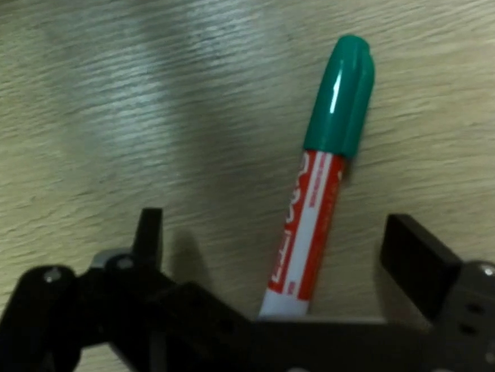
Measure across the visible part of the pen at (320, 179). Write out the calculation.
Physical span ≈ 1.7 cm
Endpoints: (298, 174), (339, 184)
Span in pixels = √((339 − 298)² + (184 − 174)²) = 42 px
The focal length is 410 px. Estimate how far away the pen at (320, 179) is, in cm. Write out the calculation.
Depth = focal length × physical span / span in pixels = 410 × 1.7 / 42 = 16.6 cm
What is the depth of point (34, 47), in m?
0.197
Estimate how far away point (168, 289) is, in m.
0.098
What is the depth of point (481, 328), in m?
0.085
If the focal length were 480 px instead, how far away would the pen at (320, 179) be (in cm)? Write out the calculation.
Depth = focal length × physical span / span in pixels = 480 × 1.7 / 42 = 19.4 cm
